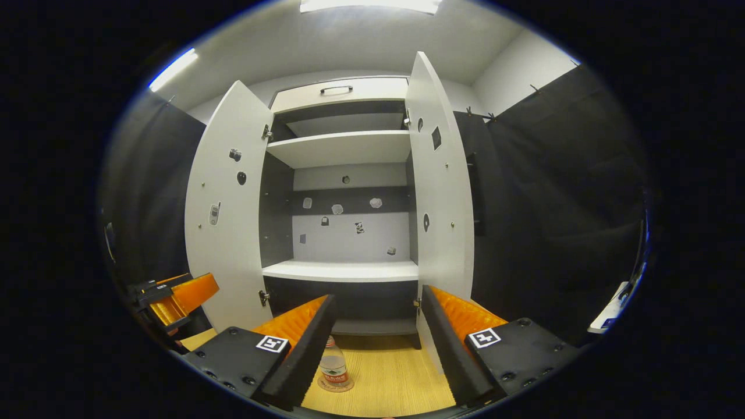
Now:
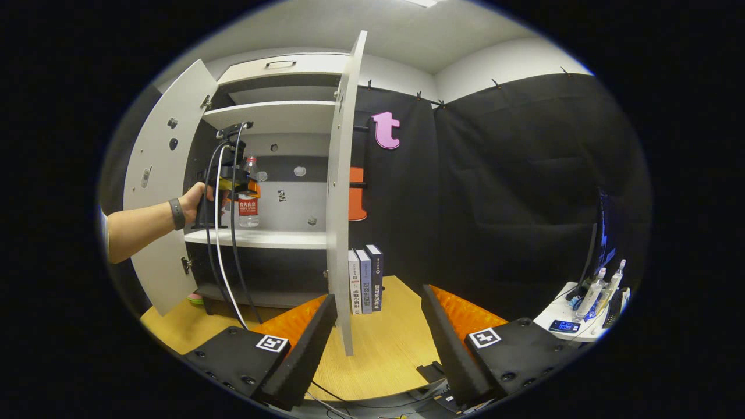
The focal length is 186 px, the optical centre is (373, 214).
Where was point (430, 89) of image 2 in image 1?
[475, 102]
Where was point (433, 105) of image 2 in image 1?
[484, 119]
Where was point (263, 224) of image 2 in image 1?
[344, 257]
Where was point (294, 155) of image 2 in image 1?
[367, 186]
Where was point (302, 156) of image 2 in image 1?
[376, 187]
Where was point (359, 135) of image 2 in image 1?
hidden
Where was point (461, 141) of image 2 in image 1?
[519, 154]
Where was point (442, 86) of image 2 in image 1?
[483, 97]
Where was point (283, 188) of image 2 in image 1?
[360, 220]
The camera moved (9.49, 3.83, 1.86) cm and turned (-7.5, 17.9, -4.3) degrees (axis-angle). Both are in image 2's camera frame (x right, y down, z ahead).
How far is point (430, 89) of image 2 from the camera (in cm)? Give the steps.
Same point in image 1: (475, 102)
Lens distortion: too large to triangulate
Estimated depth ~ 155.1 cm
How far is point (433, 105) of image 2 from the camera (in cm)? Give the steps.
Same point in image 1: (484, 119)
Lens distortion: too large to triangulate
Estimated depth ~ 115.8 cm
